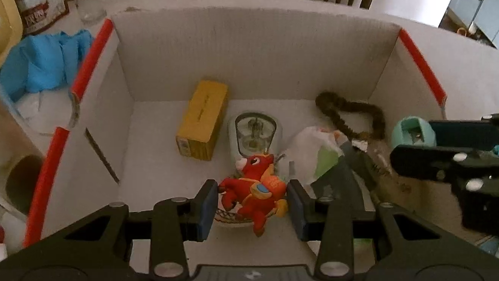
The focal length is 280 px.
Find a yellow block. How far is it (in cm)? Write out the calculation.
Pixel: (203, 118)
Opposite edges: (191, 156), (213, 81)
Span in the image = √((213 − 191)² + (156 − 81)²) = 78 px
Actual span ≈ 7.4 cm
Distance from the camera = focal length × actual span ÷ span in the image = 280 × 7.4 ÷ 78 = 26.6 cm
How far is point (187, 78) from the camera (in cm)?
27.3
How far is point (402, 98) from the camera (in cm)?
24.4
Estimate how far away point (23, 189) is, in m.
0.158
